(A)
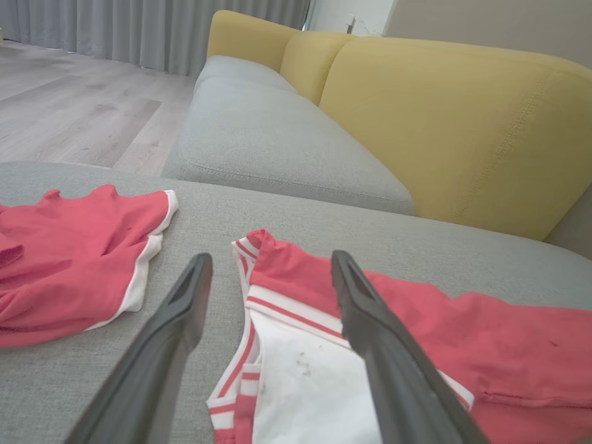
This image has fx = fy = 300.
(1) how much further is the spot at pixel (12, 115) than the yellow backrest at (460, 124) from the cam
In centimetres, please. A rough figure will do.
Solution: around 59 cm
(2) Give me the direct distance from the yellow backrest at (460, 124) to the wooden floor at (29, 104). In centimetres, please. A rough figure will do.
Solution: around 195 cm
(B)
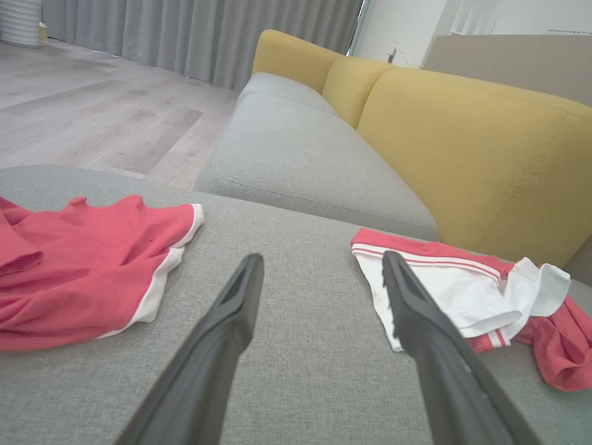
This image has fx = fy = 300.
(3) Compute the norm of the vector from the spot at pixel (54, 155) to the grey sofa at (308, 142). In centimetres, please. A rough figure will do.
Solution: around 97 cm
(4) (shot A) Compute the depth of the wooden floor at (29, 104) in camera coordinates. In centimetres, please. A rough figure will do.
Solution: around 144 cm
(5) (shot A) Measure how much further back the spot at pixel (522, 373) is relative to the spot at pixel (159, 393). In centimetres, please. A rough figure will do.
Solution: around 16 cm
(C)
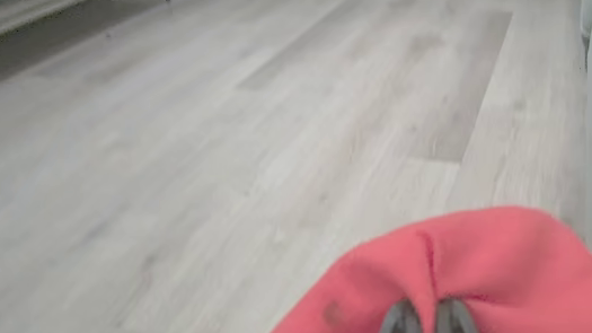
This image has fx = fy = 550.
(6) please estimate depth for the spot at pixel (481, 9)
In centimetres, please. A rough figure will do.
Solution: around 223 cm
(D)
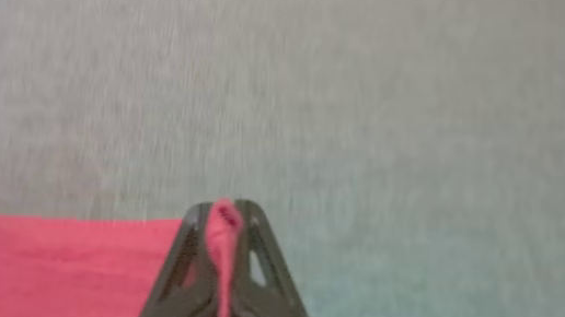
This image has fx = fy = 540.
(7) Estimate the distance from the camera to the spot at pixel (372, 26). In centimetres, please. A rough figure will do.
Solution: around 20 cm
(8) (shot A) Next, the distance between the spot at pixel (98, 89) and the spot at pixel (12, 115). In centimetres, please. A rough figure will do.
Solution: around 83 cm
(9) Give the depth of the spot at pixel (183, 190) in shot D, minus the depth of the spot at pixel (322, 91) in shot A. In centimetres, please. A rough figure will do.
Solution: -148 cm
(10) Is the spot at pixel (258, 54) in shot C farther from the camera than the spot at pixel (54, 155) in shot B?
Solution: yes
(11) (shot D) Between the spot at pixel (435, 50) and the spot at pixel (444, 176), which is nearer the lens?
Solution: the spot at pixel (444, 176)
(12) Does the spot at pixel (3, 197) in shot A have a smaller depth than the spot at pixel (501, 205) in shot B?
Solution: yes
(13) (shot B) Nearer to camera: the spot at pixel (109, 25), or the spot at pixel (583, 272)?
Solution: the spot at pixel (583, 272)
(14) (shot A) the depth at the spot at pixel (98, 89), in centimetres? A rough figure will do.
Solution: around 200 cm
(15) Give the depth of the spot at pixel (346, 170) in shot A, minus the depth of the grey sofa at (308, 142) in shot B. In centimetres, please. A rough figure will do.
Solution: -15 cm
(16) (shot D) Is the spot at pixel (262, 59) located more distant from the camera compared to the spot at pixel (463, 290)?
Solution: yes
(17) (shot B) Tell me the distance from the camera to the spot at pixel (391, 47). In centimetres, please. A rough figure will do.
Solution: around 220 cm
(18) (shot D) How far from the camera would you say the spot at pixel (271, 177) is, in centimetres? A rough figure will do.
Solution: around 15 cm
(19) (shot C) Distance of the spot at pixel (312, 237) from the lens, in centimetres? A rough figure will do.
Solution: around 106 cm
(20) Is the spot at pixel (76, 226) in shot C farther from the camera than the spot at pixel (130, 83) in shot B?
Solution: no
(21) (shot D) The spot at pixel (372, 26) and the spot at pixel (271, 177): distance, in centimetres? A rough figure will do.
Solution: around 8 cm
